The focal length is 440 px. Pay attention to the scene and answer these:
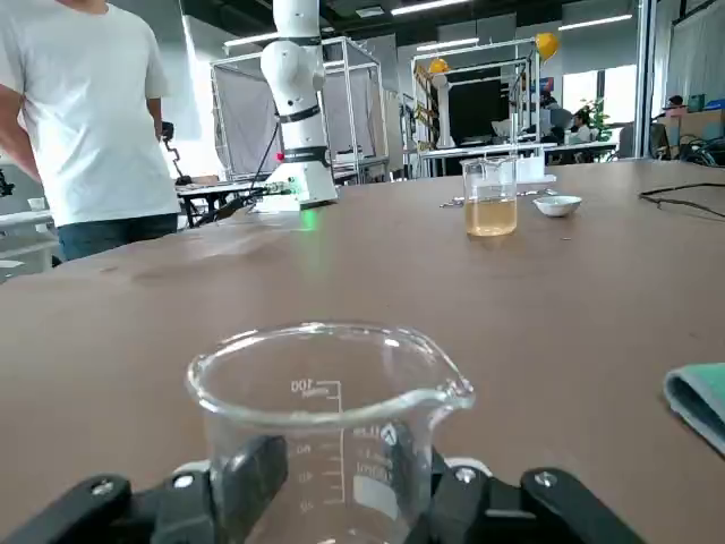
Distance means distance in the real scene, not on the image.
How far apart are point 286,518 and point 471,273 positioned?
357 millimetres

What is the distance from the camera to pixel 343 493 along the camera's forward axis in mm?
106

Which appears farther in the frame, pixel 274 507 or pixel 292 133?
pixel 292 133

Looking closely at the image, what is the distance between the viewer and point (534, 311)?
32.5 cm

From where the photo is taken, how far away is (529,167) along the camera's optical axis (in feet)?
3.803

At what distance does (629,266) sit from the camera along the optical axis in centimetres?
40.2

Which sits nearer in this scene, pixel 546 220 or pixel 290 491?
pixel 290 491

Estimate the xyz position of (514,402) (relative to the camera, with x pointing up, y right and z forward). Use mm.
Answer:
(-64, 75, 216)

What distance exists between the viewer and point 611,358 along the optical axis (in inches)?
9.69

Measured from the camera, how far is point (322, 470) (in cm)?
10.1

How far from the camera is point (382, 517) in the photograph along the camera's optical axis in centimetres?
11.1

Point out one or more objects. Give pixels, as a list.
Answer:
- empty beaker (327, 419)

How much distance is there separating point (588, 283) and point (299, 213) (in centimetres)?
78.7

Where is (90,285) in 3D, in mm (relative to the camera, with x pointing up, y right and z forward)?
(-14, -346, 550)

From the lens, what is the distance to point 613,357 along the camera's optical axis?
9.74 inches

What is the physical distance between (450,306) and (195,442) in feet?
0.706

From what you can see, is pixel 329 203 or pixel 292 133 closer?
pixel 292 133

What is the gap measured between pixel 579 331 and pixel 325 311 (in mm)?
194
